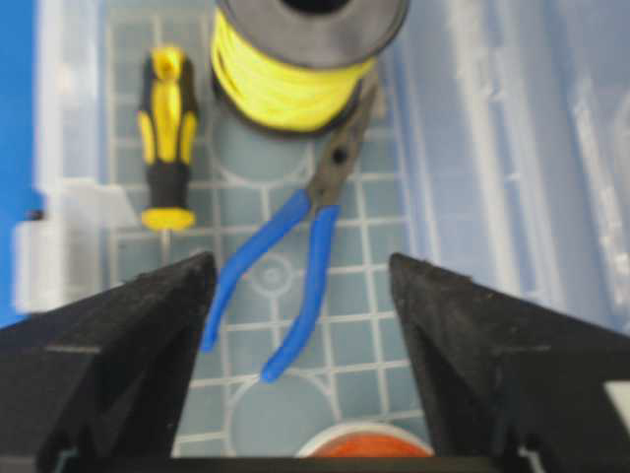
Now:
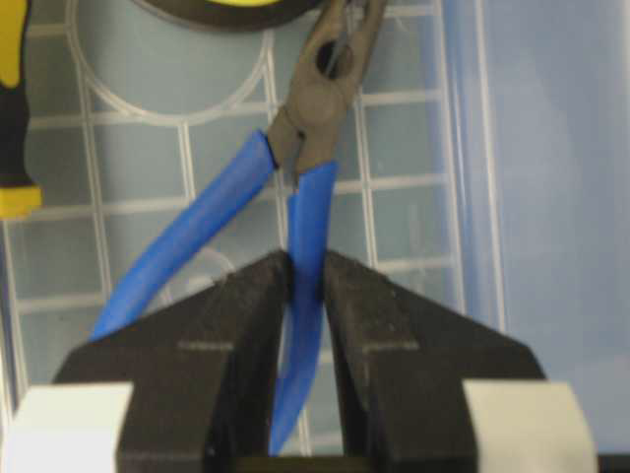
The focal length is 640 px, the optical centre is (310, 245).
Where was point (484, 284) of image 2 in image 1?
hidden
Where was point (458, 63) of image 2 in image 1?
[410, 158]
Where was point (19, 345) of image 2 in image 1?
hidden
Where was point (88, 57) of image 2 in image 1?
[216, 153]
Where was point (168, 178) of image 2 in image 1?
[255, 215]
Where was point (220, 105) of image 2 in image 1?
[283, 178]
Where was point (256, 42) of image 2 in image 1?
[303, 148]
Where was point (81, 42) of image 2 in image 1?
[213, 146]
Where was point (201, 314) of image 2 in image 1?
on the gripper
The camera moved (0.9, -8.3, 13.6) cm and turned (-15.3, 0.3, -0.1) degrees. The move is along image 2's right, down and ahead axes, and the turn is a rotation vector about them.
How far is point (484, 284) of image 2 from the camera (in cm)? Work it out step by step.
In image 1: hidden, so can't triangulate
Depth: about 18.7 cm
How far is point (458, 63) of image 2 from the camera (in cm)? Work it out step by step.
In image 1: (410, 158)
Lens distortion: small
Corrected for the turn = (410, 158) rotated by (15.3, -0.3, 0.1) degrees = (414, -27)
Disparity in y = -27 - 63 = -90 px
Pixels from centre = -27 - 245 = -272 px
Depth = (focal length * move down - pixels from centre * move ahead) / disparity = (640 * (-8.3) - (-272) * 13.6) / (-90) = (-5312 - (-3699.2)) / (-90) = -1612.8 / (-90) = 17.9 cm
